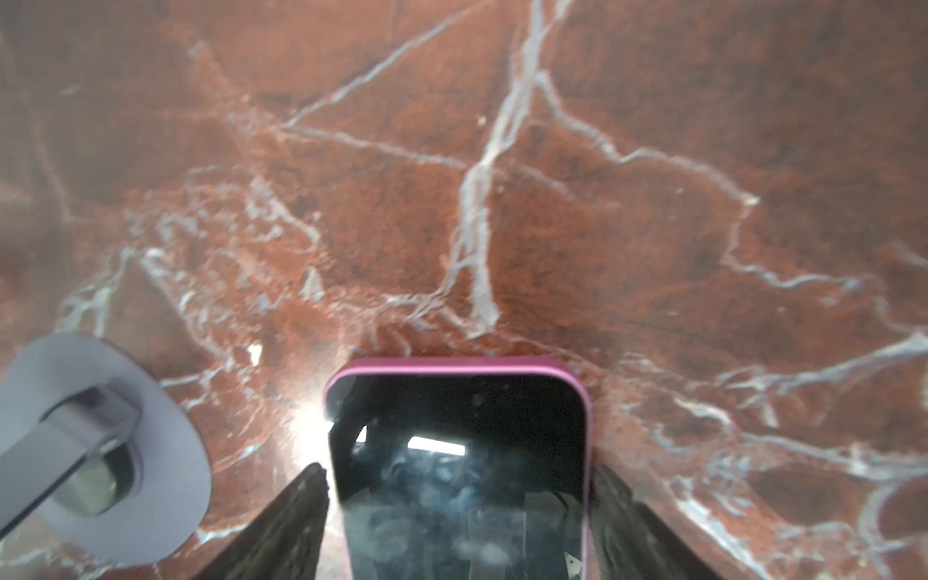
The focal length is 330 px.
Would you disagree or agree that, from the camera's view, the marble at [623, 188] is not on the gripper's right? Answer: disagree
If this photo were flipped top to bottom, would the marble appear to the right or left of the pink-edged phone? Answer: right
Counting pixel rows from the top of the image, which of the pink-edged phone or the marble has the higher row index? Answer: the pink-edged phone
